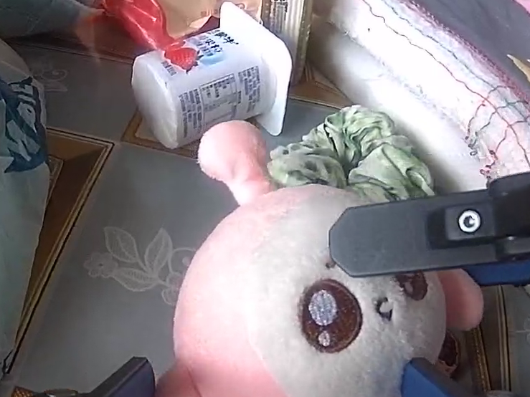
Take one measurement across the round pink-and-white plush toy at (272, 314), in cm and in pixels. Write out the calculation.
True size ≈ 8.3 cm
Edges: (180, 290), (436, 357)
Apparent size = √((436 - 180)² + (357 - 290)²) = 265 px
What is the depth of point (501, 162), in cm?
26.4
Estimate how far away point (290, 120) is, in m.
0.31
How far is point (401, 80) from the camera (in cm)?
29.6
